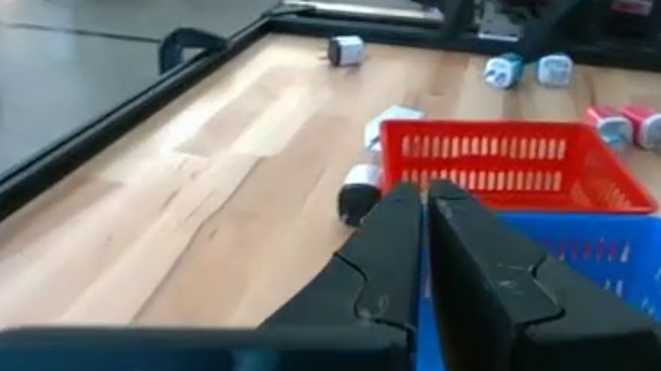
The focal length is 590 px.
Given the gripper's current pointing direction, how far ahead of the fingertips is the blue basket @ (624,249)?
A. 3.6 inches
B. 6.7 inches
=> B.
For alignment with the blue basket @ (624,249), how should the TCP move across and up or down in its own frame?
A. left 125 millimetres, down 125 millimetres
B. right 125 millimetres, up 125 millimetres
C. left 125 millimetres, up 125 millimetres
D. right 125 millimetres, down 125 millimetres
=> D.
